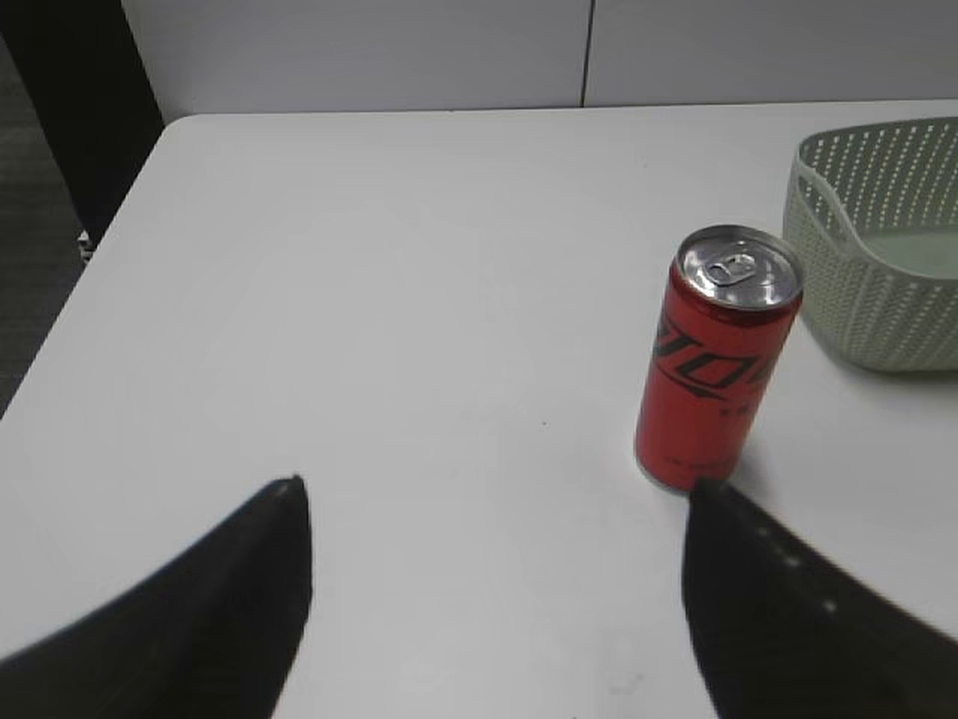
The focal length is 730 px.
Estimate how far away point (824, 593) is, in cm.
8.4
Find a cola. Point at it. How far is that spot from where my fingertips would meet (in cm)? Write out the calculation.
Where the fingertips would meet: at (496, 537), depth ≈ 12.0 cm
Cola: at (716, 364), depth ≈ 33.1 cm
Ahead = object depth - fingertip depth = 33.1 - 12.0 = 21.1 cm
Right of the fingertips ≈ 10.3 cm
Down from the fingertips ≈ -2.1 cm
Distance = √(ahead² + right² + down²) = √(21.1² + 10.3² + (-2.1)²) = 23.6 cm
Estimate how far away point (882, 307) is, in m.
0.416
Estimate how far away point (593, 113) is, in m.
0.701
